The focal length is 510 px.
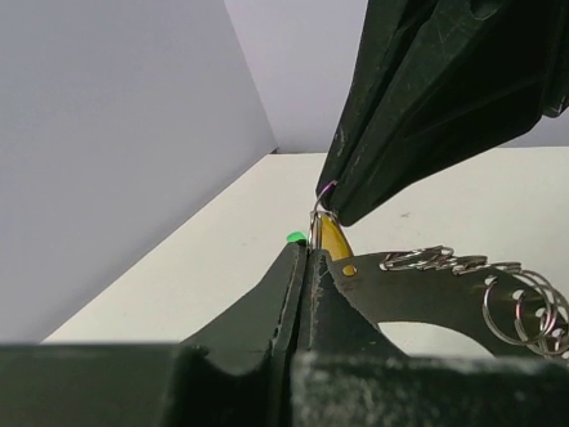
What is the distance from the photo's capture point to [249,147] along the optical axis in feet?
3.257

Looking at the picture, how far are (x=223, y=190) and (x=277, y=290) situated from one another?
827mm

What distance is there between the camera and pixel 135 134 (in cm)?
79.6

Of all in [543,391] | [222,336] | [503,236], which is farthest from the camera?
[503,236]

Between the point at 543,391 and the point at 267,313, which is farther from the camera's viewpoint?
the point at 267,313

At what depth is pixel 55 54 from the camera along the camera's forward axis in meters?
0.693

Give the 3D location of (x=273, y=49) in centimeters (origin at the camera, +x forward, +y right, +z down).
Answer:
(92.4, -1.9, -30.1)

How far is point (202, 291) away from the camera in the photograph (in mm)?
665

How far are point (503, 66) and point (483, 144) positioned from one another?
0.030 m

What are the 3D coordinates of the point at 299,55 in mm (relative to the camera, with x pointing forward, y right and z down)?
(898, 27, -282)

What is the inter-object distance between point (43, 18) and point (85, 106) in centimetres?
12.2

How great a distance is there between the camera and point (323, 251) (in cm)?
13.8

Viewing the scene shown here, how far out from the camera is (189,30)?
861 millimetres

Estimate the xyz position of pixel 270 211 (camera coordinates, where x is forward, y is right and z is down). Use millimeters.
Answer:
(795, -20, -3)

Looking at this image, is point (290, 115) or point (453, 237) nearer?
point (453, 237)

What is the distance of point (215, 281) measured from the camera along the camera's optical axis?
67.6cm

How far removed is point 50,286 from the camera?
712 mm

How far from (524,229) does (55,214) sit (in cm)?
60.1

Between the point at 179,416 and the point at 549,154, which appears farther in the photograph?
the point at 549,154

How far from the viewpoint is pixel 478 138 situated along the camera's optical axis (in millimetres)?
168

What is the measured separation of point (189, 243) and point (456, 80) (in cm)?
67.8

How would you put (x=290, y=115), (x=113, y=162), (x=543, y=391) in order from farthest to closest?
(x=290, y=115)
(x=113, y=162)
(x=543, y=391)

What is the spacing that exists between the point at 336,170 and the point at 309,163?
0.741 meters
